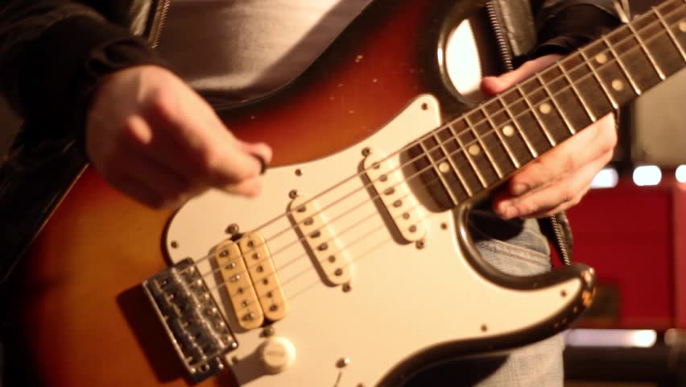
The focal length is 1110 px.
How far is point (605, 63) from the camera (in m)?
0.79
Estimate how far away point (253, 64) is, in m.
0.86
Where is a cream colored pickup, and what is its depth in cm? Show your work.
Location: (250, 280)
Opposite edges: (237, 241), (263, 322)
Apparent span = √((263 - 237)² + (322 - 241)²) = 85 px
Real span ≈ 5.8 cm
Distance from the camera = focal length × real span / apparent span = 1110 × 5.8 / 85 = 75.7 cm
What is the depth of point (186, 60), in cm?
87.7
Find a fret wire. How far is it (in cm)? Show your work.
Location: (452, 160)
Opposite edges: (435, 131), (469, 195)
Apparent span = √((469 - 435)² + (195 - 131)²) = 72 px
Real span ≈ 5.0 cm
Distance from the camera = focal length × real span / apparent span = 1110 × 5.0 / 72 = 77.1 cm
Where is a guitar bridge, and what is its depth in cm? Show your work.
Location: (191, 319)
Opposite edges: (167, 269), (216, 372)
Apparent span = √((216 - 167)² + (372 - 269)²) = 114 px
Real span ≈ 7.8 cm
Distance from the camera = focal length × real span / apparent span = 1110 × 7.8 / 114 = 75.9 cm
